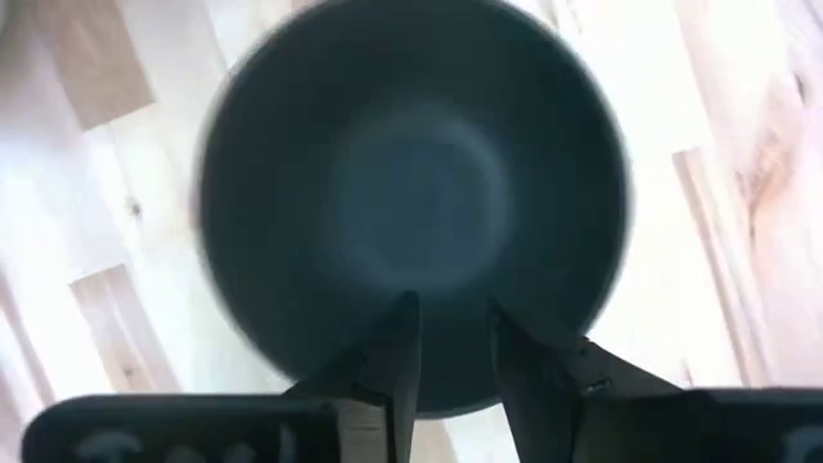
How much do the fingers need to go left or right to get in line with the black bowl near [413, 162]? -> Left by 1.0 cm
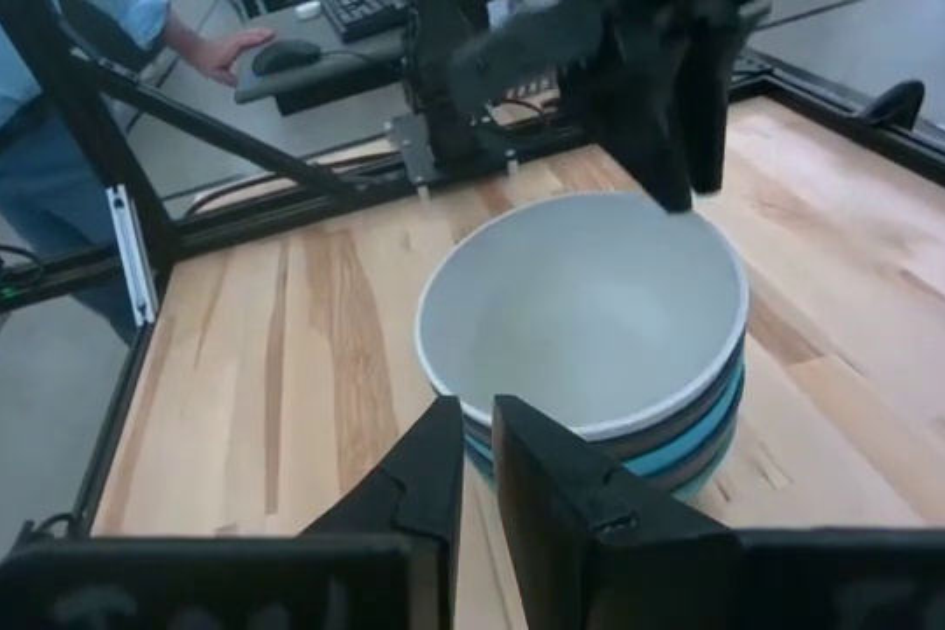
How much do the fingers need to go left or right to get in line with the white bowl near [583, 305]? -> Right by 7.8 cm
